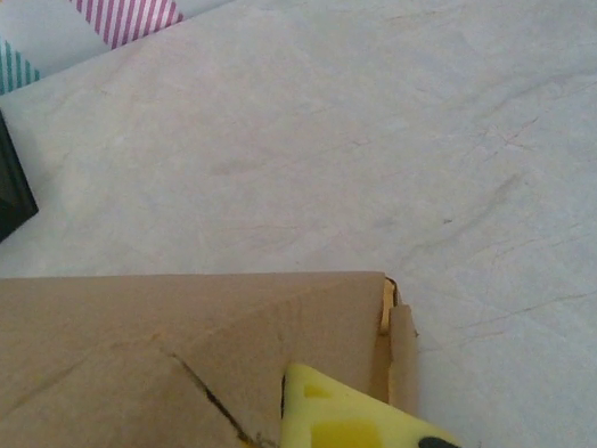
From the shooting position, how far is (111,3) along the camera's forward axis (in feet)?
1.299

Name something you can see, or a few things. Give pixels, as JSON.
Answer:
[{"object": "cardboard", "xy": [117, 358]}]

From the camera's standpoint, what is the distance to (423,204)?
0.260 metres

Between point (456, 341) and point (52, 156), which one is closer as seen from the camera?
point (456, 341)

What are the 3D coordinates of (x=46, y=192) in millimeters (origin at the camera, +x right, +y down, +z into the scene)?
(-217, -27, 371)

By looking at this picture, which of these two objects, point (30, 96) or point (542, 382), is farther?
point (30, 96)

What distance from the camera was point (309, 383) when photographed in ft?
0.271

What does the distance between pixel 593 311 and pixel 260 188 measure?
194 mm

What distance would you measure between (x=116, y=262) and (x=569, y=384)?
27.5 cm

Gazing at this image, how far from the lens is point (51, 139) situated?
1.311 ft

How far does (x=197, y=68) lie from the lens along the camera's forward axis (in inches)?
14.77

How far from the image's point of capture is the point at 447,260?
24.3 cm

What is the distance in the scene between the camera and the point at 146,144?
1.168 ft

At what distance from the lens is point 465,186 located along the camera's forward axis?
25.8cm

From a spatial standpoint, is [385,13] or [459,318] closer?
[459,318]

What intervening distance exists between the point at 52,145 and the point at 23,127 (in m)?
0.059

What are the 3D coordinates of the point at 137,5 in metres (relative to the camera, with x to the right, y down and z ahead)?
(-0.148, -0.201, 0.400)

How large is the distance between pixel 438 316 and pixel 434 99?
139mm
